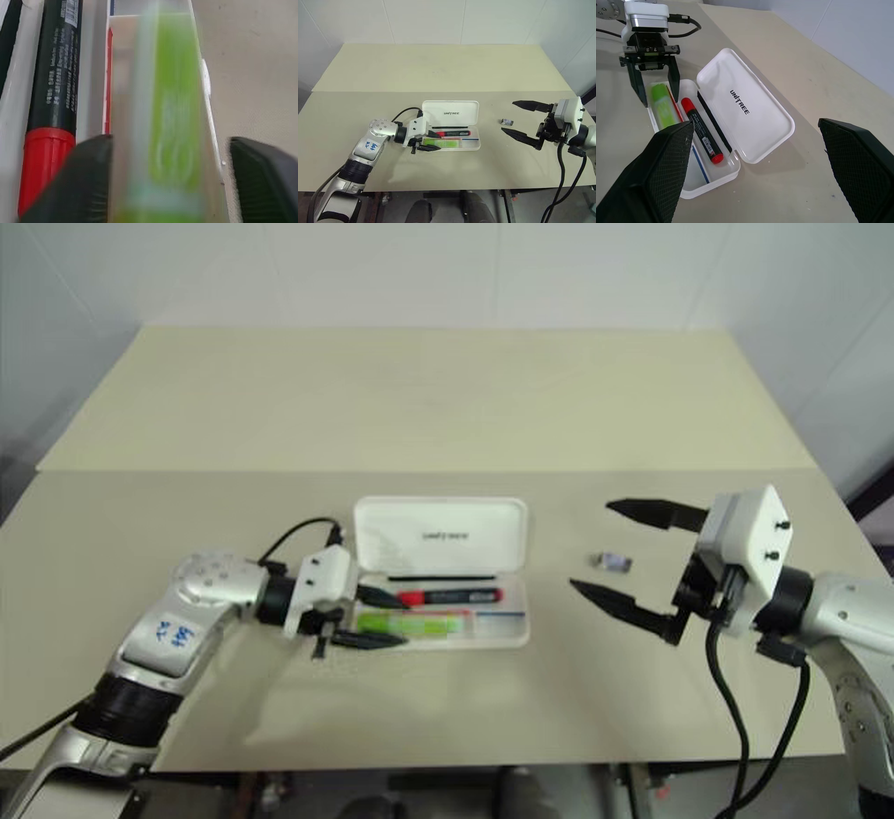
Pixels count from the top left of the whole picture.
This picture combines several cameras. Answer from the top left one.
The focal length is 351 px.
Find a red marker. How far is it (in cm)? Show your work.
Pixel: (53, 87)
Endpoints: (32, 93), (76, 99)
Size in pixels = sqrt((76 - 32)^2 + (99 - 93)^2) = 44 px
Actual size ≈ 1.7 cm
Distance = focal length * actual size / size in pixels = 351 * 1.7 / 44 = 13.6 cm
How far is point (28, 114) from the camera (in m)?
0.134
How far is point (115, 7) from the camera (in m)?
0.180
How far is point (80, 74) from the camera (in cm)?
15.5
